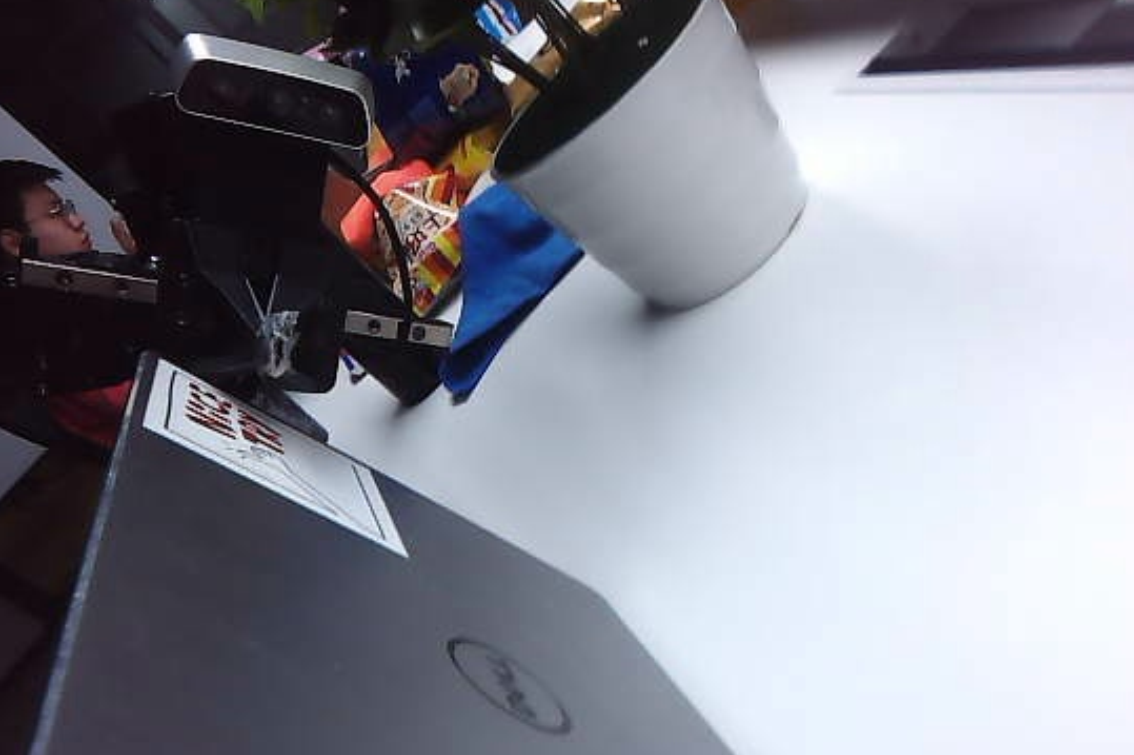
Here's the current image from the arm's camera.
Hey, can you tell me if the plant pot at column 651, row 152 is narrower than 40 cm?
Answer: yes
hey, quick one: if someone slid the blue cloth at column 516, row 257 over to the plant pot at column 651, row 152, would it be getting closer to the camera or farther from it?
Answer: closer
